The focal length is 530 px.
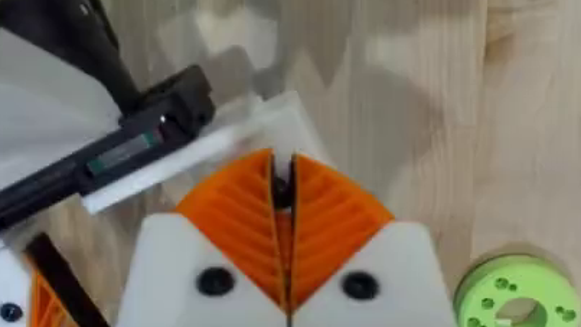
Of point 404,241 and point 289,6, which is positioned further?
point 289,6

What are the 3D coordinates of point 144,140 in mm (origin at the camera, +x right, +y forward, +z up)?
(-51, 182, 8)

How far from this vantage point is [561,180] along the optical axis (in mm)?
391

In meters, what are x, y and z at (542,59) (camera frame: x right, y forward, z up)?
(0.173, 0.366, 0.072)

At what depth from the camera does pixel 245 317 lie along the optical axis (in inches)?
4.97

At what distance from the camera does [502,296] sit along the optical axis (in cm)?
39.6

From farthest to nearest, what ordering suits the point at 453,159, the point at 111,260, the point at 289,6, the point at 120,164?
the point at 111,260, the point at 453,159, the point at 289,6, the point at 120,164

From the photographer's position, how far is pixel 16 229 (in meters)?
0.225

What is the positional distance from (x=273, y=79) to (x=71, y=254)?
0.215 metres

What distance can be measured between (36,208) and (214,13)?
20.5 cm

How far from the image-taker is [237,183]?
175 mm

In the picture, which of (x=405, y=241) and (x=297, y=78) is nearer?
(x=405, y=241)

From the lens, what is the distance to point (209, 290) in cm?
13.4

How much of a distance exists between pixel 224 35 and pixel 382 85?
0.117 meters

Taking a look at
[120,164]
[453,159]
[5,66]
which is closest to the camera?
[5,66]

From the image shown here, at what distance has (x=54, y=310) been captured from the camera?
0.236 meters

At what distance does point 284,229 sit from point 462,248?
0.277 meters

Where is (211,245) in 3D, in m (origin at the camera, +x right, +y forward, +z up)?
(-0.022, 0.148, -0.023)

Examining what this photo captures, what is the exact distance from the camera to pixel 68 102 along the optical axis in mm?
163

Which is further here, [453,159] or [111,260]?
[111,260]

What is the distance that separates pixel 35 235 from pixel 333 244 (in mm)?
149

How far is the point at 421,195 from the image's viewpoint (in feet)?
1.301

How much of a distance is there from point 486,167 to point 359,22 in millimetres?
141
